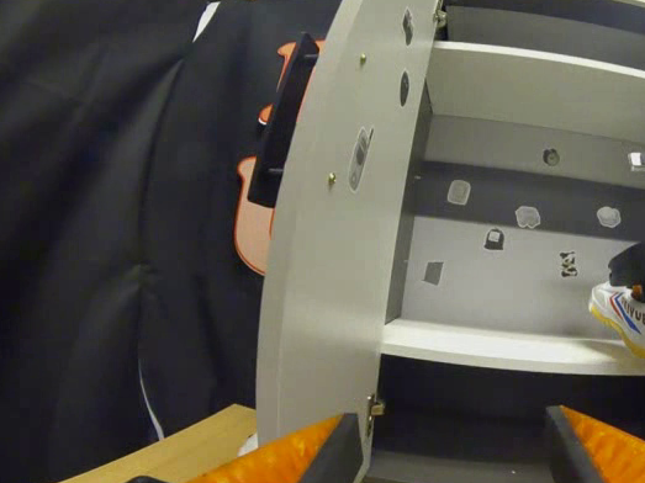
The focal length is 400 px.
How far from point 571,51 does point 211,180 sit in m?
0.951

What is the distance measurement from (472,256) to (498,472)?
0.431 metres

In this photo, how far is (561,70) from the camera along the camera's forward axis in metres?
0.442

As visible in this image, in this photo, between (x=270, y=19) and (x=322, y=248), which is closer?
(x=322, y=248)

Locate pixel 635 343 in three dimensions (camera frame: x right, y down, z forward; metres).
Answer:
(0.330, 0.134, 0.316)

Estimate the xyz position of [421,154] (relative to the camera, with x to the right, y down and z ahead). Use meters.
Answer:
(0.167, -0.173, 0.657)

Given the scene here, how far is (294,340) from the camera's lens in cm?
21.1

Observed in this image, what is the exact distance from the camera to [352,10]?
0.218 m

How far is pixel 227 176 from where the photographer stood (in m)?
1.045

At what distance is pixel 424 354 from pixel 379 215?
7.79 inches

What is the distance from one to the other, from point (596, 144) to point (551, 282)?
0.324 meters

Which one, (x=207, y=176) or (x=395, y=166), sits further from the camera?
(x=207, y=176)

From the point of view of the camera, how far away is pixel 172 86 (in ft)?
3.307

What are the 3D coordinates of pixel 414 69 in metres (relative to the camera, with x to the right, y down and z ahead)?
(0.092, -0.223, 0.402)

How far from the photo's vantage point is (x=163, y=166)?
99.6 centimetres

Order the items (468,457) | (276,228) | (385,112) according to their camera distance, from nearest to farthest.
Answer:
(276,228), (385,112), (468,457)

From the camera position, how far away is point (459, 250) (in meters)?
0.690

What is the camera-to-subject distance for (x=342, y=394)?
11.87 inches

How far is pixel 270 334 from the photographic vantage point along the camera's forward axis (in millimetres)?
198

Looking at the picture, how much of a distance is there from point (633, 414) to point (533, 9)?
0.875 metres

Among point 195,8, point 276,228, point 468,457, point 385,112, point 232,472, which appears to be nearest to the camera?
point 232,472

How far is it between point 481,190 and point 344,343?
1.669 feet

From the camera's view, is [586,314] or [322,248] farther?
[586,314]
